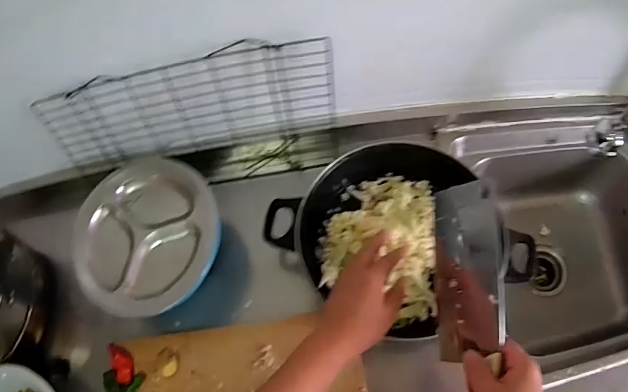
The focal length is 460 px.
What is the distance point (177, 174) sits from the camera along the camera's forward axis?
1.996 feet

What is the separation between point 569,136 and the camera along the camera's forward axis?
711 mm

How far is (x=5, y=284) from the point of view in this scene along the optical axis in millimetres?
490

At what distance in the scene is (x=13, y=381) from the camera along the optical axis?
533mm

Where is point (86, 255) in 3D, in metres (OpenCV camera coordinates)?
(-0.322, 0.076, 0.582)

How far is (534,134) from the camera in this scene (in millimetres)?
733

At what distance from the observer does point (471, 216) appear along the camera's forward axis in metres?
0.447

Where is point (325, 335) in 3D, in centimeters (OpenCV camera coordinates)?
(1.1, 13.7, 43.6)

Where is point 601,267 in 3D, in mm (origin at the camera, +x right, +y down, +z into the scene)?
(570, 134, 770)

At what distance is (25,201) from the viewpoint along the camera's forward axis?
0.726 m

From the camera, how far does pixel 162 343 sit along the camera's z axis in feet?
1.972

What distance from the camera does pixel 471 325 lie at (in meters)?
0.438
